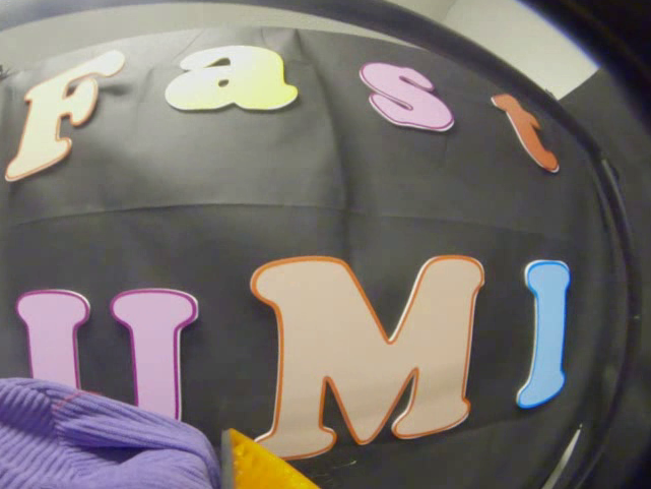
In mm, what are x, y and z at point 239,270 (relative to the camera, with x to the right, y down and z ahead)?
(-111, 38, 405)

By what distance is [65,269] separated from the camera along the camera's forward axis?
1.185ft

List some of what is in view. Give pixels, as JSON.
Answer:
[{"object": "sweater", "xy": [1, 432]}]

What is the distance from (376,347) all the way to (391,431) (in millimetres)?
156

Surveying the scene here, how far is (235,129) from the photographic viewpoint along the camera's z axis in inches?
19.55

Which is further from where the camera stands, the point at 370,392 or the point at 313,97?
the point at 313,97

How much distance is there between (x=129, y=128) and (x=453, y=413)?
2.504ft

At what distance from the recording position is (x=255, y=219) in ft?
1.417

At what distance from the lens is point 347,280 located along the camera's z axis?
407mm

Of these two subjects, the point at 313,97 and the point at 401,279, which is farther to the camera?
the point at 313,97

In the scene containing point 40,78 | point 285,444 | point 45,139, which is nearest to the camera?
point 285,444

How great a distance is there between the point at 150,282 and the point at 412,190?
43.1 cm

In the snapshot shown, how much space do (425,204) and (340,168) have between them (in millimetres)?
148

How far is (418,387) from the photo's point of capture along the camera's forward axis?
1.374 ft

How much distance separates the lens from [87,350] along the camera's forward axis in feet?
1.127

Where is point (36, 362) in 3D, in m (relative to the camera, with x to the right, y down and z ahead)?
(-0.425, 0.194, 0.311)

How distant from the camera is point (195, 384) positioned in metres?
0.361

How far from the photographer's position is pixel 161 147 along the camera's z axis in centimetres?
45.7
